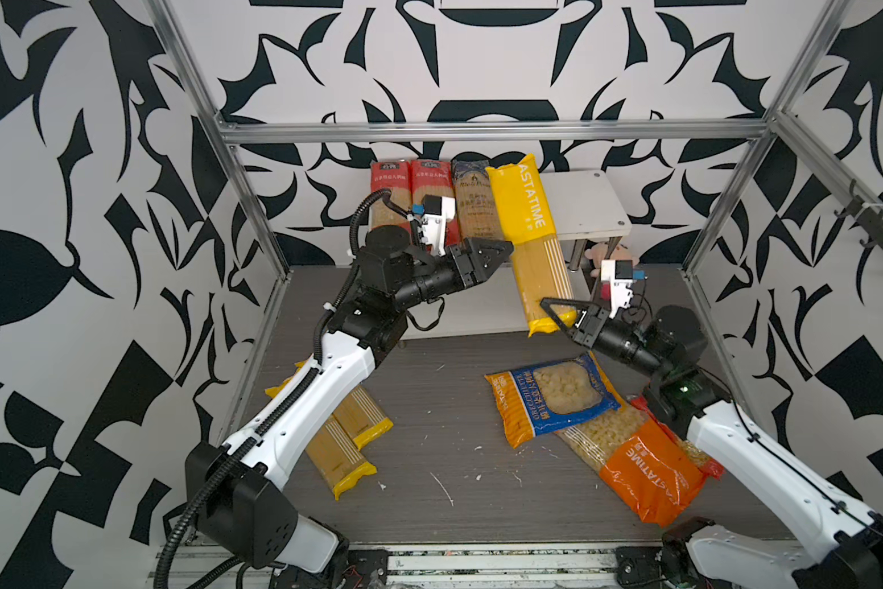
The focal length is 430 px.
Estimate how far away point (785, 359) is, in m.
0.917
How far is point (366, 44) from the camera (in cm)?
83.9
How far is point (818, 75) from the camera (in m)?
0.846
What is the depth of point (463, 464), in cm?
88.7
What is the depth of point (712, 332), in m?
1.157
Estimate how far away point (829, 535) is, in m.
0.416
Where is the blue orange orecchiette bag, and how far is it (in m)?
(532, 401), 0.915 m
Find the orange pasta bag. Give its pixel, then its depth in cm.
(645, 465), 84.8 cm
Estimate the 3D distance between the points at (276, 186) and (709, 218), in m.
1.132
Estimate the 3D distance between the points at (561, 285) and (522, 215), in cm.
13.9
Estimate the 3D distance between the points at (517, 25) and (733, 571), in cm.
95.6
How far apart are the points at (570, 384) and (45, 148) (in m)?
0.955
